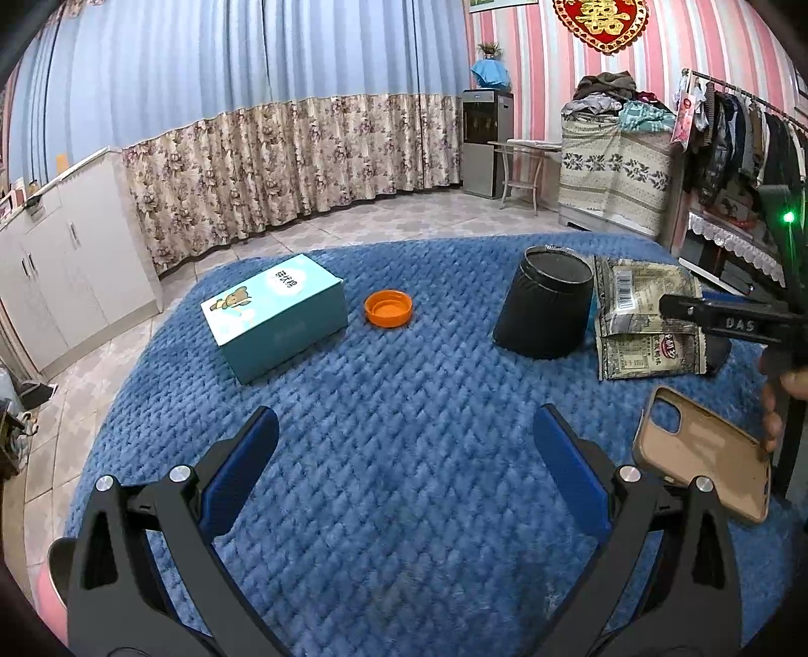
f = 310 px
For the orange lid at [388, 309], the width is 4.1 cm.
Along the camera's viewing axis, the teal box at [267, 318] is 20.8 cm out.
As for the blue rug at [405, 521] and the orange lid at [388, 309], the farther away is the orange lid.
